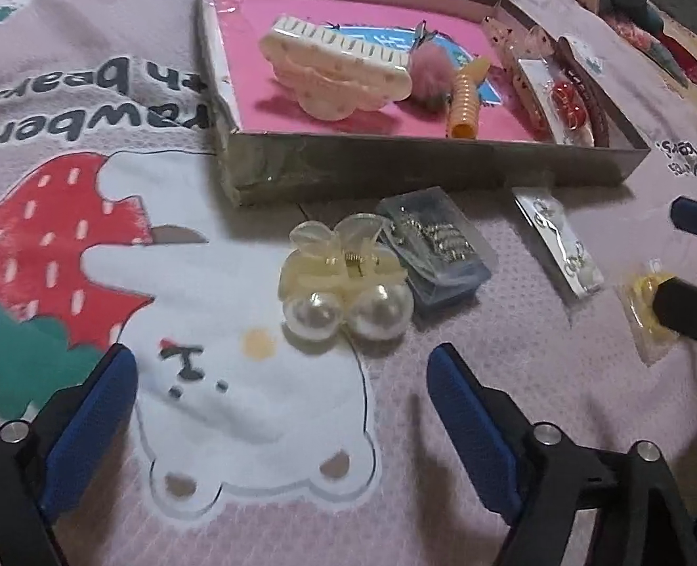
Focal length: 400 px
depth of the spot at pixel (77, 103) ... 152 millimetres
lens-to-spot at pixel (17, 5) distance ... 172 millimetres
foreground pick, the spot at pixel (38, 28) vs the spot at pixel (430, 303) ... the spot at pixel (430, 303)
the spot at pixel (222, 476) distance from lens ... 105 millimetres
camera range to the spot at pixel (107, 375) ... 88 millimetres
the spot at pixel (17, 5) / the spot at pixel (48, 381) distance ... 298 millimetres
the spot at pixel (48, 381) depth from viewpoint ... 95 millimetres
